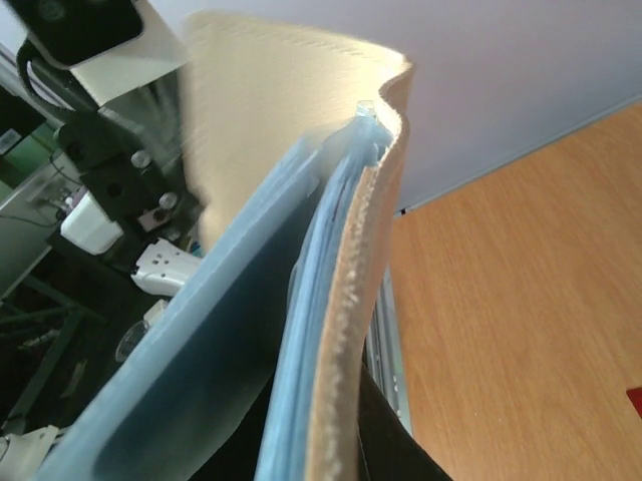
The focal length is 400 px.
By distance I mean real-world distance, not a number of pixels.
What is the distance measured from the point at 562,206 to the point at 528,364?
0.219 metres

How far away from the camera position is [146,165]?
0.186m

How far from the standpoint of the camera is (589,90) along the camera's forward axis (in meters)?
0.595

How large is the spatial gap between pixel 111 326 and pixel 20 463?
2.821 meters

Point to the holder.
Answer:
(371, 251)

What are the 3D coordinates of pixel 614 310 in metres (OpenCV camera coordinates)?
(0.299, 0.073, 0.394)

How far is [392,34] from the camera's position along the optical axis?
55.1cm

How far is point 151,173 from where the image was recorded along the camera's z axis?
0.188 meters

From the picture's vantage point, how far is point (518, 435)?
14.75 inches

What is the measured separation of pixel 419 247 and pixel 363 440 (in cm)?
57.7

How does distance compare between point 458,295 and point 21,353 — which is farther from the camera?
point 21,353

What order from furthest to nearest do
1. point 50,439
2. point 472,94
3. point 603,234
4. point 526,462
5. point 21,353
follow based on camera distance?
point 21,353 → point 50,439 → point 472,94 → point 603,234 → point 526,462

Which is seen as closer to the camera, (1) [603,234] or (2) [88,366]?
(1) [603,234]

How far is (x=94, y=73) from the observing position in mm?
156

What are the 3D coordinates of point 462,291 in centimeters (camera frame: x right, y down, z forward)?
(19.0, 7.0, 51.6)

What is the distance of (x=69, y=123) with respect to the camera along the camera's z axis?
0.166 meters

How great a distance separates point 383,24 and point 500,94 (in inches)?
8.39

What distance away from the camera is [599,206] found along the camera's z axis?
1.555ft
